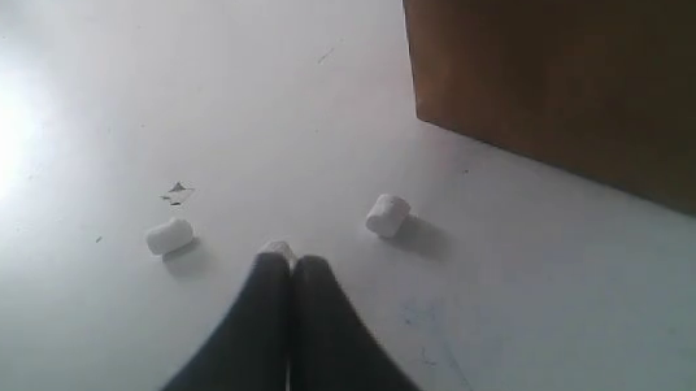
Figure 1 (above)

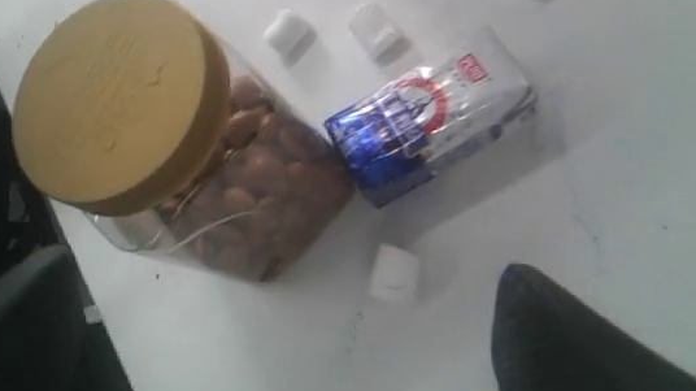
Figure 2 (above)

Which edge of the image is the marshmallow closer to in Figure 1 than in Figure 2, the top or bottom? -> Top
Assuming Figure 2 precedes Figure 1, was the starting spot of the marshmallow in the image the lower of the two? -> Yes
